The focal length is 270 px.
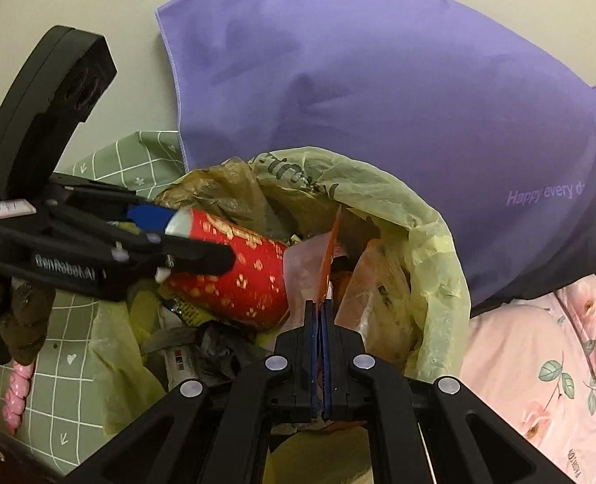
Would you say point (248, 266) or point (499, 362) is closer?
point (248, 266)

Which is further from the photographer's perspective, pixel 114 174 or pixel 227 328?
pixel 114 174

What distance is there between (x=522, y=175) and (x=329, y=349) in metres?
0.423

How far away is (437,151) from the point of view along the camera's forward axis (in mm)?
260

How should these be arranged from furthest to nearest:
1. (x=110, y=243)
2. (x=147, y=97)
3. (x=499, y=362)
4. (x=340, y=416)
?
(x=499, y=362) → (x=147, y=97) → (x=110, y=243) → (x=340, y=416)

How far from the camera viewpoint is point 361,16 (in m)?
0.192

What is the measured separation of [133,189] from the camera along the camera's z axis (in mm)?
315

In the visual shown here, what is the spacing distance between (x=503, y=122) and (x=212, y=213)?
0.357m

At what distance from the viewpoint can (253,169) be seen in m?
0.194

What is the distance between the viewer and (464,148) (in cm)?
26.3

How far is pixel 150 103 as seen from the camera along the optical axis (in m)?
0.293

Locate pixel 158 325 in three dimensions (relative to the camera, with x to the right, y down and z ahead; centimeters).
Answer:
(-10.4, 6.1, 17.7)

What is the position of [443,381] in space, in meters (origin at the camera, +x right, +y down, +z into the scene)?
(0.040, 0.039, 0.061)

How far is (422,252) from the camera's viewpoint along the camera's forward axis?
11.6 centimetres

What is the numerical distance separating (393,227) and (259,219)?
0.104 m

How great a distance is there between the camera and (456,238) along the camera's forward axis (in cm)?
34.4

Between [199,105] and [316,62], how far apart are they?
0.121m

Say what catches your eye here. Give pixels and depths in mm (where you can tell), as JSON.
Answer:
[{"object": "hanging purple cloth", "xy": [381, 91], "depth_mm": 218}, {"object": "green grid-patterned sheet", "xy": [73, 368]}]
